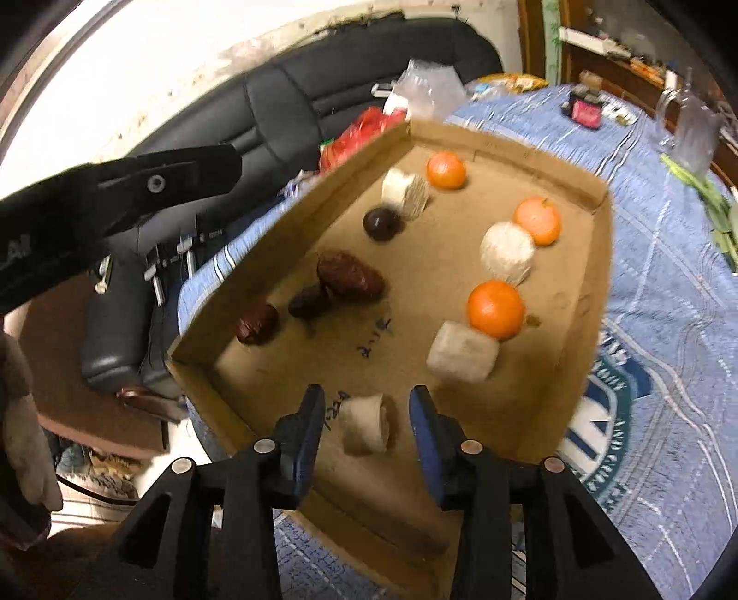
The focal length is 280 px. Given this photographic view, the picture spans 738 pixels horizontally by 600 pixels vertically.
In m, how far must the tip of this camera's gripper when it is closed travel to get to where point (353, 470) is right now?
0.046

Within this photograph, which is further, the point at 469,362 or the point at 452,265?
the point at 452,265

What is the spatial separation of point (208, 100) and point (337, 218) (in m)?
0.977

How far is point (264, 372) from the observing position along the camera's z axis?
173mm

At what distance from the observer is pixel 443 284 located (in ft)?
0.575

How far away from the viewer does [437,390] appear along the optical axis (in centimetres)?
14.7

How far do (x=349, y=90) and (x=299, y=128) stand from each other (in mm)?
228

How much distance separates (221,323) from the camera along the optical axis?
17.9cm

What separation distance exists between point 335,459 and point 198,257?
0.850 meters

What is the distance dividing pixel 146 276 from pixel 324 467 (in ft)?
3.283

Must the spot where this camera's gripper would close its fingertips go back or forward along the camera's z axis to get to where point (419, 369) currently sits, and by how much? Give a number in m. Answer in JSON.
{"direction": "forward", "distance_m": 0.025}

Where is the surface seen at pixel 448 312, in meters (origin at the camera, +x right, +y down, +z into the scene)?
(0.050, -0.004, 0.166)

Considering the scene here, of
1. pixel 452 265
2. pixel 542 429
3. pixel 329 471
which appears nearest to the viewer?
pixel 542 429

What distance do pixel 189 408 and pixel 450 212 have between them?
0.843ft

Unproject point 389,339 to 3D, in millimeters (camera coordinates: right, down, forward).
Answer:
(15, 12, 166)

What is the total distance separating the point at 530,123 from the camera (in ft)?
0.836

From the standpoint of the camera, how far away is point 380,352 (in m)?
0.163

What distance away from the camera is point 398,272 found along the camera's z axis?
0.610ft

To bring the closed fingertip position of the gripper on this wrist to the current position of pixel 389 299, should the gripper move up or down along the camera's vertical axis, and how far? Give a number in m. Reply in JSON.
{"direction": "up", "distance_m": 0.048}

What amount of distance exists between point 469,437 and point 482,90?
1046 mm

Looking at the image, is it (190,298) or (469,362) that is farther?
(190,298)

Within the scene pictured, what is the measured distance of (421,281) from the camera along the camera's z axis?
7.06 inches

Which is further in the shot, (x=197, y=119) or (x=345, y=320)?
(x=197, y=119)

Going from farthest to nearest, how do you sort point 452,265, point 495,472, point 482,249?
point 452,265 > point 482,249 > point 495,472

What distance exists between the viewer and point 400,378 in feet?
0.506

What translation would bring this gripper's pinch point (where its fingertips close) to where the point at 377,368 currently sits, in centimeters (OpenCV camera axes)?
(0.6, -0.8, 3.0)

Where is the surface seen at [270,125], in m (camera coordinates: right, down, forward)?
(-0.316, -0.654, 0.759)
